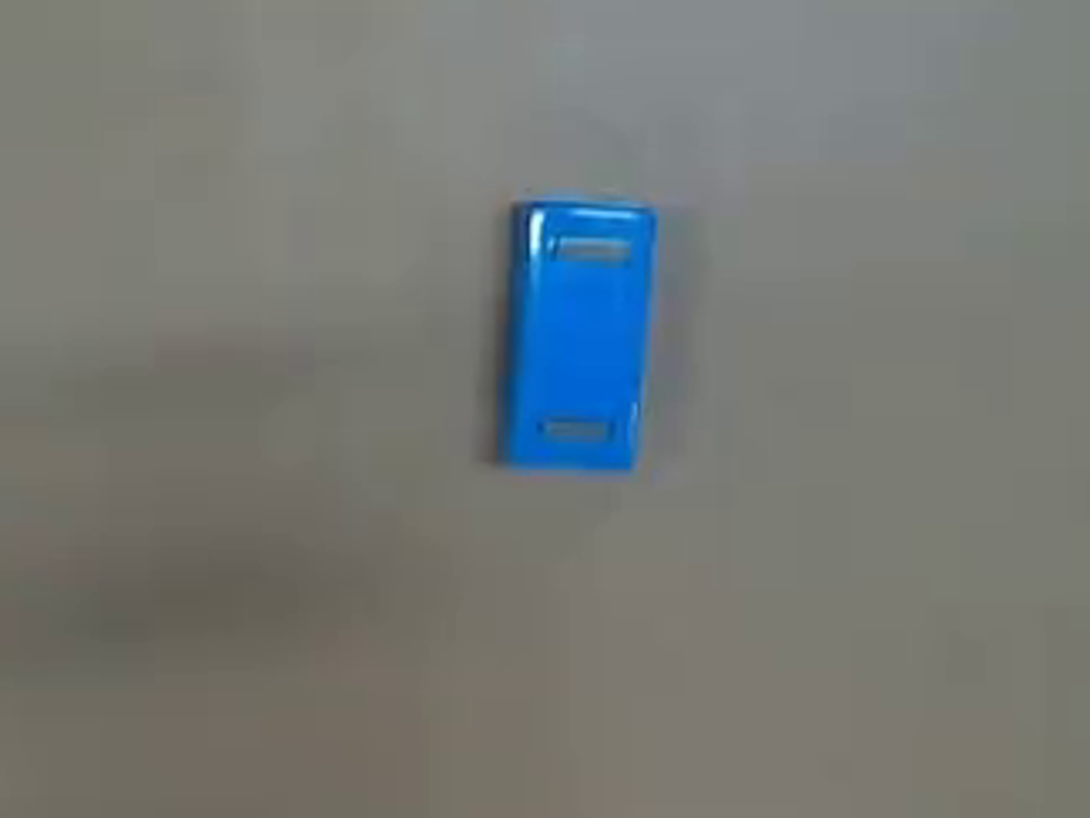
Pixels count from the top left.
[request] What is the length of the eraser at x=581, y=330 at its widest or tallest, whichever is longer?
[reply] About 10.8 centimetres
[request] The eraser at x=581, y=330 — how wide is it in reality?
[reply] About 5.8 centimetres
